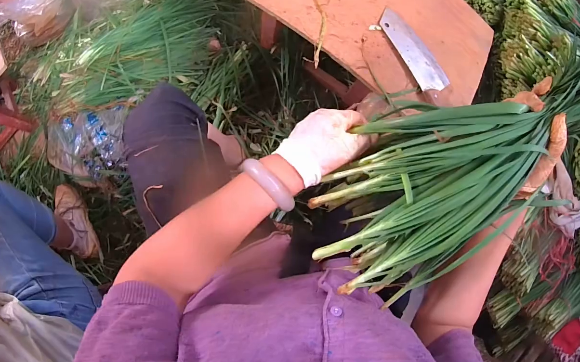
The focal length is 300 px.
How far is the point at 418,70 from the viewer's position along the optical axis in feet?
1.599

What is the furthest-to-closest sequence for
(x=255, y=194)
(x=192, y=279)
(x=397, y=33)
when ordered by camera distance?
(x=397, y=33) → (x=255, y=194) → (x=192, y=279)

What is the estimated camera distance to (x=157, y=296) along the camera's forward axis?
0.235 m

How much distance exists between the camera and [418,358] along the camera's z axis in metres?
0.221

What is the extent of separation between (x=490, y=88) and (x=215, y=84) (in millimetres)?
736

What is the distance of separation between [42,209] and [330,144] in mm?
698

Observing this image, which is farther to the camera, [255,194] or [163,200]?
[163,200]

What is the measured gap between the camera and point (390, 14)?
0.494 metres

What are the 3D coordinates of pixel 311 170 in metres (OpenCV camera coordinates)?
(0.023, -0.011, 0.323)

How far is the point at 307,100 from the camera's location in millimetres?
828

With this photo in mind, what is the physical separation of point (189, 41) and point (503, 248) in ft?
2.717

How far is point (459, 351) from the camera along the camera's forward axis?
0.853 feet

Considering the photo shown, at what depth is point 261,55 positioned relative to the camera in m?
0.777

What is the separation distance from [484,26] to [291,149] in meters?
0.624

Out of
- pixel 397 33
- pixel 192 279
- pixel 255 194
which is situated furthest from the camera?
pixel 397 33

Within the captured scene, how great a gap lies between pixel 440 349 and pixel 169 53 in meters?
0.841

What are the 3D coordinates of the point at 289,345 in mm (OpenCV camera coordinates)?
(4, 138, 222)

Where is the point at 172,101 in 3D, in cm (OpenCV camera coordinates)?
(-18.0, -12.2, 41.9)

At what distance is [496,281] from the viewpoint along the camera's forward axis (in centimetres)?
62.2

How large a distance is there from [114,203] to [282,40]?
67.3cm

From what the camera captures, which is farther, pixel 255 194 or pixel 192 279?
pixel 255 194

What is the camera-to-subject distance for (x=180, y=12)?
0.673m
